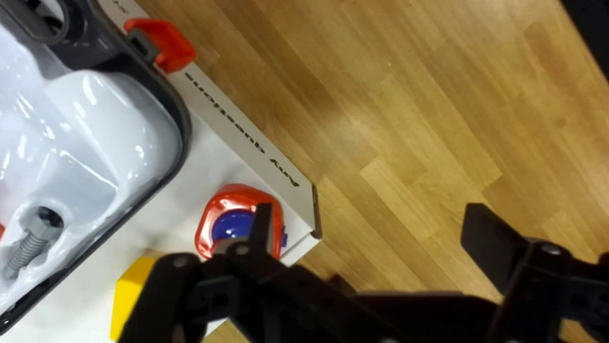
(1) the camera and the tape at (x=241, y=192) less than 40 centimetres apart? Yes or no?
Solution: Yes
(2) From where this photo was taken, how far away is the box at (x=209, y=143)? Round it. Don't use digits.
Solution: Twenty-three centimetres
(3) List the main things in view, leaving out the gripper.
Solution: White cardboard box, shiny pale tray with dark rim, threaded metal part, red-and-blue object, yellow object, wooden floor
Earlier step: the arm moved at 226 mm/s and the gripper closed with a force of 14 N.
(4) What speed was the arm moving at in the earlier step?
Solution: The arm was moving at 226 mm/s.
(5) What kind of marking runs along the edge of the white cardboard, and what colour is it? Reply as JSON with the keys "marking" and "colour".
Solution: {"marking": "printed text", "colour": "black"}
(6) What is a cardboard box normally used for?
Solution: Packing, storing or carrying things
